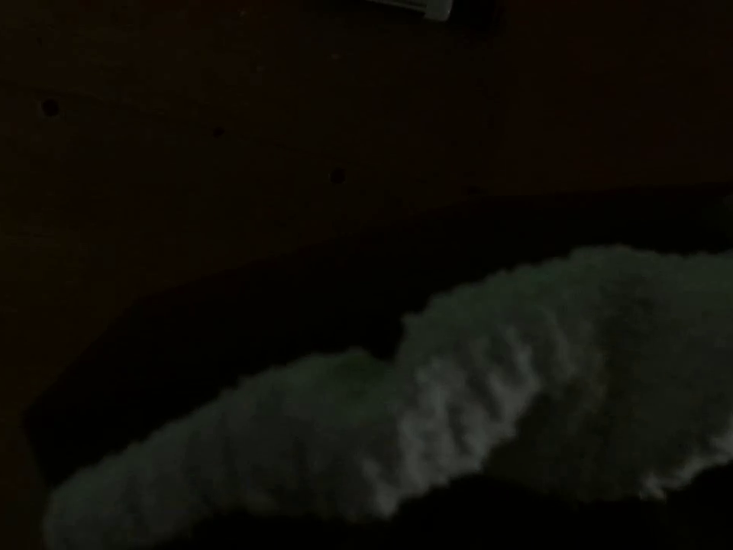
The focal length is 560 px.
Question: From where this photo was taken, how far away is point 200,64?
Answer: 30.4 cm or so.

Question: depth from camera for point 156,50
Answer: 30.2 cm from the camera.

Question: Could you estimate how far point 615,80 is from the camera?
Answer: Around 31.7 cm.

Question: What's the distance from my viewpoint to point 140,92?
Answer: Point 140,92 sits about 30.5 cm away.

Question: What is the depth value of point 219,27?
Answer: Its depth is about 30.1 cm.

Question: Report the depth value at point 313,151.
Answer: It's about 31.6 cm away.

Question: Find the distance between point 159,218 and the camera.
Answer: Close to 31.9 cm.

